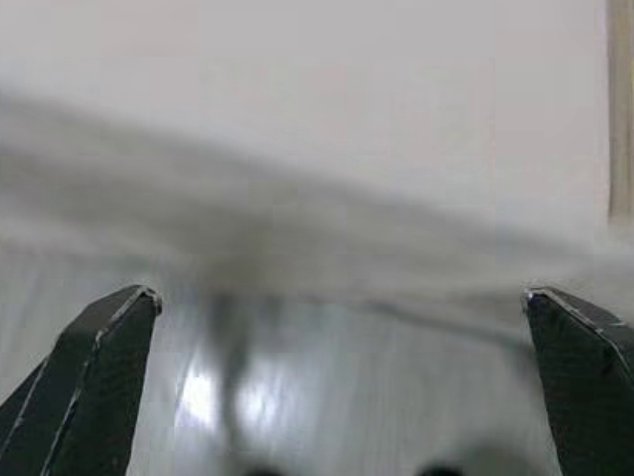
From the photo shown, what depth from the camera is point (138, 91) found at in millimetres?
261

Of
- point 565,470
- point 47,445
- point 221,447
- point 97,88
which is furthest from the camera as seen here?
point 221,447

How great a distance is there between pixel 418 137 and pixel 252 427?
0.501 meters

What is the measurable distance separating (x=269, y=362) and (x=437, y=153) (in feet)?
1.559

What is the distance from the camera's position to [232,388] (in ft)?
2.277

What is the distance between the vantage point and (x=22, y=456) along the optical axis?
6.9 cm

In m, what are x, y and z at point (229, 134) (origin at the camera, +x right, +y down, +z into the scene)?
(-0.037, -0.043, 0.263)

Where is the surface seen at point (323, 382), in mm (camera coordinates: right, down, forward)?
(6, 160, 705)

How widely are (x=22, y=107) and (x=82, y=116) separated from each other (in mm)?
26

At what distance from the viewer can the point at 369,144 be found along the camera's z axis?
0.269 metres

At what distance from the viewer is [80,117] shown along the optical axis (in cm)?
26.8

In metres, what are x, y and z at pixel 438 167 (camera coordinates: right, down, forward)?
(0.052, -0.031, 0.272)

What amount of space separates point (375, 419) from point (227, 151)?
0.505 meters

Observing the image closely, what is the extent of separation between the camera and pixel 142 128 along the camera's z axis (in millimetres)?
268

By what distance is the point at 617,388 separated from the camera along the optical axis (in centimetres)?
8.4

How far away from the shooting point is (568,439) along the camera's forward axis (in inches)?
3.89

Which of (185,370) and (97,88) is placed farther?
(185,370)

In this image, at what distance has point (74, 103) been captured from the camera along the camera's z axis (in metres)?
0.264

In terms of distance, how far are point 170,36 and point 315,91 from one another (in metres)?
0.065

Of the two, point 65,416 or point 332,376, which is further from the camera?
point 332,376

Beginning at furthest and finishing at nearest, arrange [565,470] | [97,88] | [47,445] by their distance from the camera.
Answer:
[97,88] → [565,470] → [47,445]

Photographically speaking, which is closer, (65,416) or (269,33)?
(65,416)

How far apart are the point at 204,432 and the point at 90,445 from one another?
2.092 feet
